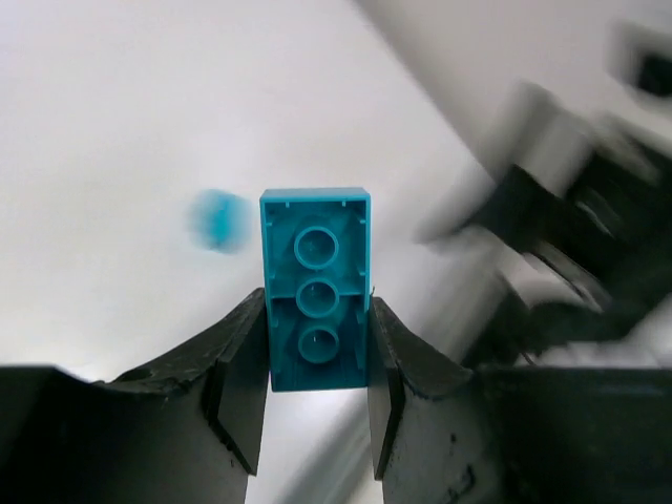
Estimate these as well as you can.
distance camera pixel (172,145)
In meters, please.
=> 0.486m.
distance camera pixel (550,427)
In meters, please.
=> 0.031m.
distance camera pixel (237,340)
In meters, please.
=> 0.096m.
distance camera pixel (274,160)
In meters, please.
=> 0.546m.
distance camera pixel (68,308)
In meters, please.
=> 0.388m.
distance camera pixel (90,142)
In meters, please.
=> 0.443m.
